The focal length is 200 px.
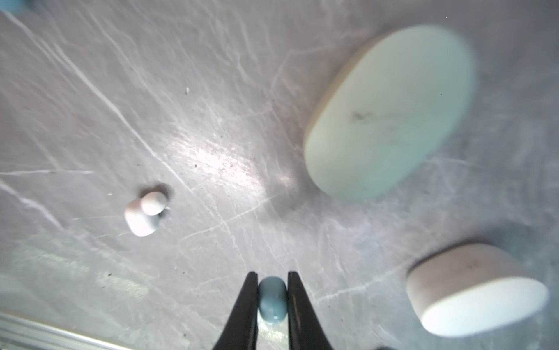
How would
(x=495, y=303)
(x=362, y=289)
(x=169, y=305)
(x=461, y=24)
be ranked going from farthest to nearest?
1. (x=169, y=305)
2. (x=362, y=289)
3. (x=495, y=303)
4. (x=461, y=24)

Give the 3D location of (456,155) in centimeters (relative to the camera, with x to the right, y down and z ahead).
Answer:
(8.9, -0.6, 9.4)

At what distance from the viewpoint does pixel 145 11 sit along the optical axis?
7.8 cm

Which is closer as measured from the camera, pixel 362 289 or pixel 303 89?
pixel 303 89

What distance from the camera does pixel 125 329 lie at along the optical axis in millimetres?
197

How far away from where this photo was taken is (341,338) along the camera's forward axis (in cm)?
17.3

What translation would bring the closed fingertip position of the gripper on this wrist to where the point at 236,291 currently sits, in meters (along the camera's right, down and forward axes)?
(-0.028, 0.040, 0.061)

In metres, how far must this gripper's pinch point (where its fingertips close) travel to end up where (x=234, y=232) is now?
0.043

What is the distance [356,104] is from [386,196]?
0.066 metres

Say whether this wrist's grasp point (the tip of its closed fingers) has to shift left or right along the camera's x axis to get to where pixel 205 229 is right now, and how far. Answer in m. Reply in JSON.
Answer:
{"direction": "left", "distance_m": 0.043}

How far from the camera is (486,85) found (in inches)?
3.17

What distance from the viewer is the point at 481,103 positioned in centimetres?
8.4

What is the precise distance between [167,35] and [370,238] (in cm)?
14.4

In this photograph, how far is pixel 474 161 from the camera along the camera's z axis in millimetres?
95

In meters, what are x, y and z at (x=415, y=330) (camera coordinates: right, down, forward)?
(0.116, 0.124, 0.160)

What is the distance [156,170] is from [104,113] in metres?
0.035

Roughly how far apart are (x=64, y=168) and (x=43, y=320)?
0.206 m

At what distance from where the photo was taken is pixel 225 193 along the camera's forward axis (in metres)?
0.114

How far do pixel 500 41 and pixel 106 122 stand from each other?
175 millimetres

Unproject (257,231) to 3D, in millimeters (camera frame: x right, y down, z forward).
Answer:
(-10, 37, 125)

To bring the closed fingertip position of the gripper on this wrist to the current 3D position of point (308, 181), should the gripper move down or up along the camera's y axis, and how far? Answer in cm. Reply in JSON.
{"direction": "up", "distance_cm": 4.4}

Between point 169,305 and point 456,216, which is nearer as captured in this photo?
point 456,216

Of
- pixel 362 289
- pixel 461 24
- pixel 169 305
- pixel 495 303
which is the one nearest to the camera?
pixel 461 24

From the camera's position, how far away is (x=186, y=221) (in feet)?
0.415

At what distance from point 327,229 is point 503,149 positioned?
0.091 m

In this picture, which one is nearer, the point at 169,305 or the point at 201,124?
the point at 201,124

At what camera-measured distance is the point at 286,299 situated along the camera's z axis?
8.6 cm
